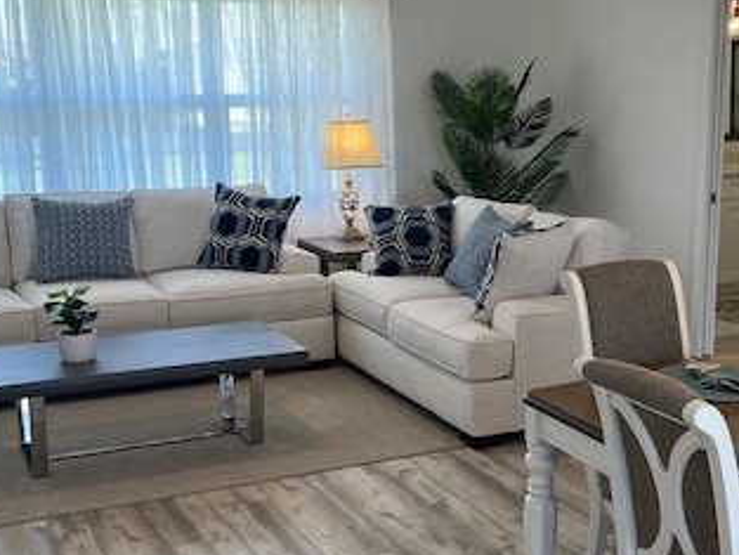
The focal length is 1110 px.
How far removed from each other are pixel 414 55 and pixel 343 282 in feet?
6.42

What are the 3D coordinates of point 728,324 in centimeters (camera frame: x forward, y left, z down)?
(696, -230, 30)

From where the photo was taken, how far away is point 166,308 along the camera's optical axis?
5756mm

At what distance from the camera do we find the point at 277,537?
3.97m

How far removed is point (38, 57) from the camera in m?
6.37

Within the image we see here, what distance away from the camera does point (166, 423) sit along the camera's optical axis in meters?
5.30

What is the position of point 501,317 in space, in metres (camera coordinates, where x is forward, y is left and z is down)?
(4.84, -0.58, 0.18)

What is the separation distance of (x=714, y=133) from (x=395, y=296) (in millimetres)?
2088

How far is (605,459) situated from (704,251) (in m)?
3.93

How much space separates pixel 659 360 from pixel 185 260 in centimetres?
371

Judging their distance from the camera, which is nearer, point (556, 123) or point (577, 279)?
point (577, 279)

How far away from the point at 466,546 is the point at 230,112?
3.74 metres

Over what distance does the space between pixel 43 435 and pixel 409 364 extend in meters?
1.65

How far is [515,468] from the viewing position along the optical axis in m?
4.53

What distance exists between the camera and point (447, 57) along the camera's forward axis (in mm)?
7398

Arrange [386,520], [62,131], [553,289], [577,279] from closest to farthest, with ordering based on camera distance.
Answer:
[577,279], [386,520], [553,289], [62,131]

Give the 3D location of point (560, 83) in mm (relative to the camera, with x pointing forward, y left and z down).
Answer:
(7510, -1298, -1312)

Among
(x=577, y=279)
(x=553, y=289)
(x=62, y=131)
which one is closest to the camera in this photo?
(x=577, y=279)

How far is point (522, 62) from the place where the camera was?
25.0 ft

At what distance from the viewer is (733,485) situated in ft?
6.49

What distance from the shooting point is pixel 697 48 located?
614cm

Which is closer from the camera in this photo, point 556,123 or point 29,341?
point 29,341
